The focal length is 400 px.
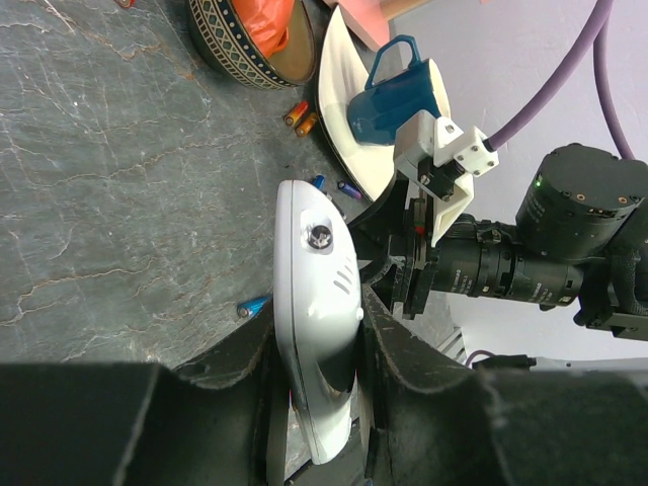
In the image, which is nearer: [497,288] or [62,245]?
[62,245]

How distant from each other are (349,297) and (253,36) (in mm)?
236

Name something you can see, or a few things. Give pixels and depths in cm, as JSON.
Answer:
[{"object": "remote control", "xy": [317, 294], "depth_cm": 8.8}]

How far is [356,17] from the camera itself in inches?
21.54

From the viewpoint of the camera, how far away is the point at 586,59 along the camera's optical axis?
2.353ft

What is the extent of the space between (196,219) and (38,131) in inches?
3.84

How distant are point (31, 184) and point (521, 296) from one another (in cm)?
30.5

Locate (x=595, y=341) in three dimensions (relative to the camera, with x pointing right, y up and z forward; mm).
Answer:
(490, -181, 724)

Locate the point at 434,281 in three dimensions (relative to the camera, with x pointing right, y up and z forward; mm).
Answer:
(78, -28, 295)

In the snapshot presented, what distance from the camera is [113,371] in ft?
0.112

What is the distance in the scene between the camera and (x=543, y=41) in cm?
75.1

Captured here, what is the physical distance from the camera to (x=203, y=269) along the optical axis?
0.842 ft

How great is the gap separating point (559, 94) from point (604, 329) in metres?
0.621

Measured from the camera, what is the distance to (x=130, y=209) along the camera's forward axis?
21.9 centimetres

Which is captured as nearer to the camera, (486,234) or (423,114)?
(423,114)

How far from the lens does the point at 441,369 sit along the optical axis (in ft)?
0.247

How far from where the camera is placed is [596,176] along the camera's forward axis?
227 mm

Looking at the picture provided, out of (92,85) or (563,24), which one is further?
(563,24)
